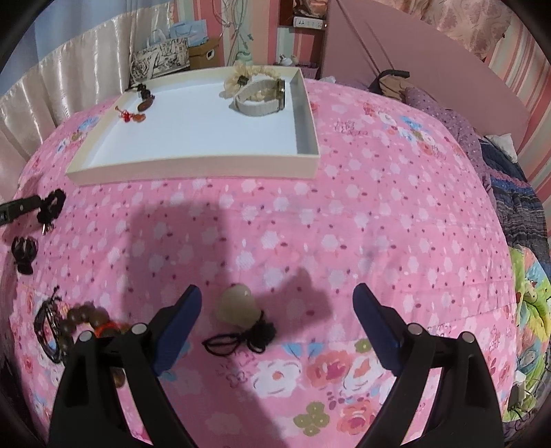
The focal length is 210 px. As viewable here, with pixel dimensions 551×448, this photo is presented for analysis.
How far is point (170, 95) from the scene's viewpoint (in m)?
0.298

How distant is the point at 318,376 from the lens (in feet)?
0.423

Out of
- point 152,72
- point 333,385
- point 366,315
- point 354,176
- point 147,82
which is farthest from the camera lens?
point 152,72

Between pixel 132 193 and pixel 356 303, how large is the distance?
24.2 cm

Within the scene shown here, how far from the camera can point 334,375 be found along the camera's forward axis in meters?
0.129

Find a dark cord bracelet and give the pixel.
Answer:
(47, 327)

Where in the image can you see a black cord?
(261, 337)

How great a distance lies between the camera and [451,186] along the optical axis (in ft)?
0.731

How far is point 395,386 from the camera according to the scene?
0.043m

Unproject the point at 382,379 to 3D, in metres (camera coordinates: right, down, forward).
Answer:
(0.087, 0.125, 0.124)

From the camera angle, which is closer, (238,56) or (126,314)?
(126,314)

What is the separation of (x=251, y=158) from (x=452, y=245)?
0.240 metres

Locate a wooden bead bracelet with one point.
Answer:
(86, 321)

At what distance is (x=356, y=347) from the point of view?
0.139 m

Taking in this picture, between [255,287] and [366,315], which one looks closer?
[366,315]

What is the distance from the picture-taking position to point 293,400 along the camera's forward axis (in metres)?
0.119

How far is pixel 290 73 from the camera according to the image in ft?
0.992

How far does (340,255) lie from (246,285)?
84mm

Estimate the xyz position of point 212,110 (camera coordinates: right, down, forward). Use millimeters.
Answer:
(-94, -172, 271)

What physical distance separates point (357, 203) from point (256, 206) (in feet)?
0.327

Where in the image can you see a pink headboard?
(413, 59)
